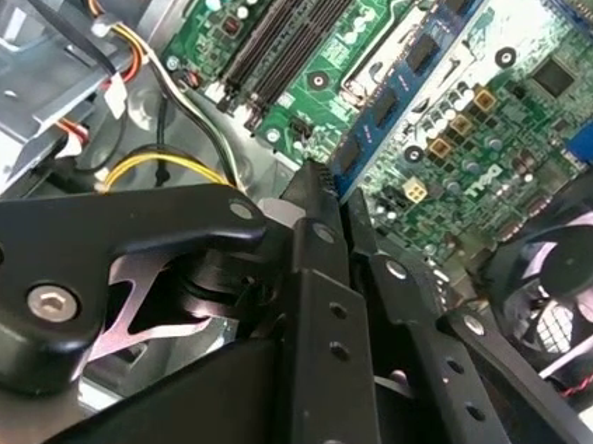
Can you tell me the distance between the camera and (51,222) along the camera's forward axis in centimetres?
8.8

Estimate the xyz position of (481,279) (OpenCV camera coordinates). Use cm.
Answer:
(10.4, 3.3, 31.5)

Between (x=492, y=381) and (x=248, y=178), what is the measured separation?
27.6 centimetres

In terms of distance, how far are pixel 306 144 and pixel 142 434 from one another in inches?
11.38

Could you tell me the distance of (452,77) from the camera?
1.035ft

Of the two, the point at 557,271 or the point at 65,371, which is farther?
the point at 557,271

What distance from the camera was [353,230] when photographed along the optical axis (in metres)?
0.138

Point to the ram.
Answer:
[432, 45]

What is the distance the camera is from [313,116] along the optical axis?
0.336 metres

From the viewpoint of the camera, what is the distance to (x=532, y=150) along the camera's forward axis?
34.2 centimetres

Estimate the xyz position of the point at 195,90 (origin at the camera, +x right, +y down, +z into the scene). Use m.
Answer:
(-0.060, -0.078, 0.330)

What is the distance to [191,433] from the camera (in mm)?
69

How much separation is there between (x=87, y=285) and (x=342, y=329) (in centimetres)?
4.0

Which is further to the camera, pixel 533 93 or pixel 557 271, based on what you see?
pixel 533 93

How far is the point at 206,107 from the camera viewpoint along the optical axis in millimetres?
340

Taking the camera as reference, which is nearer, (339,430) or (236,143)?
(339,430)

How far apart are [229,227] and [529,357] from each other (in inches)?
7.80

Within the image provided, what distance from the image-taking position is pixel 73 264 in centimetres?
8.3
